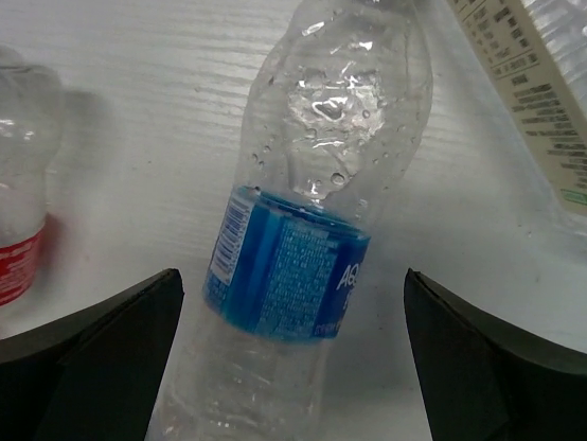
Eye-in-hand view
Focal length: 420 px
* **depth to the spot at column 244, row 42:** 0.186 meters.
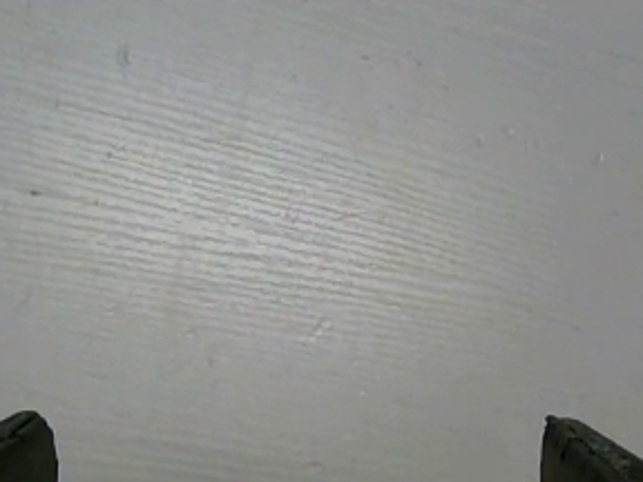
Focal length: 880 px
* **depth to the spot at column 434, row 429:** 0.289 meters.
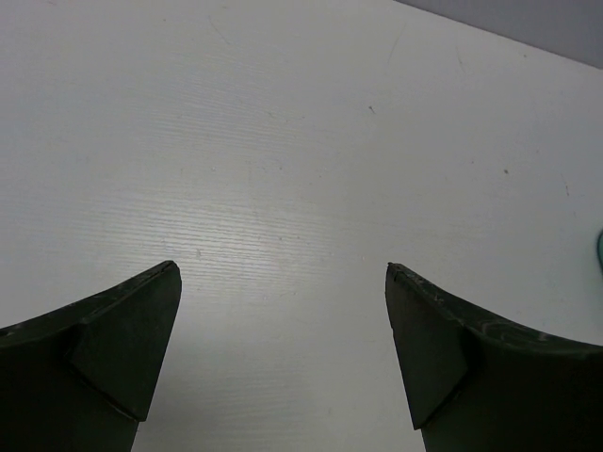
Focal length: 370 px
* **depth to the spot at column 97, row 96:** 0.332 meters.
